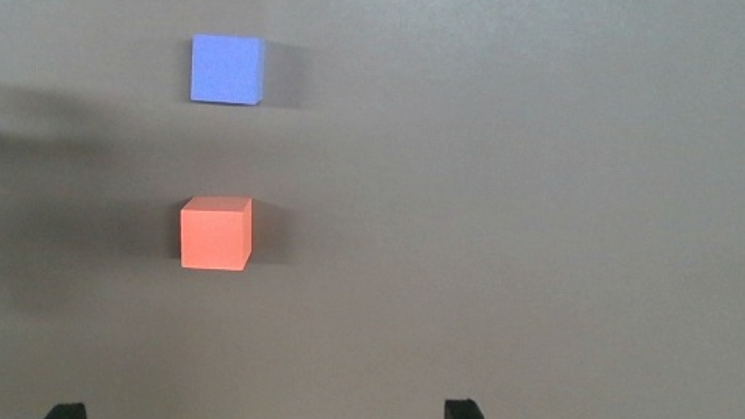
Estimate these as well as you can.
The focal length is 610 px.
Question: With the camera's rightward direction counted as positive, is the sideways correction the gripper needs to line up with the orange block near (214,221) negative or positive?
Answer: negative

Question: If this photo were printed on thin paper, held up to a light and viewed from the back, on which side would the blue block near (228,64) be: right or left?
Answer: right

